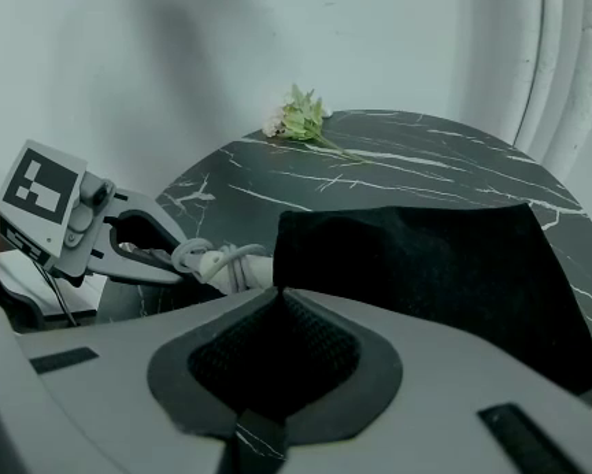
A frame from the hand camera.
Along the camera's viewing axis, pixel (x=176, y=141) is 438 mm out.
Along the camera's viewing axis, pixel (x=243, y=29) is 307 mm out.
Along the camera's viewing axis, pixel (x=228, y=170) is 389 mm out.
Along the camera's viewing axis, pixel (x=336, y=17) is 329 mm out.
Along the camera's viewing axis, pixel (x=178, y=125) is 413 mm out.
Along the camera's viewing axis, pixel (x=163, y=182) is 496 mm out.
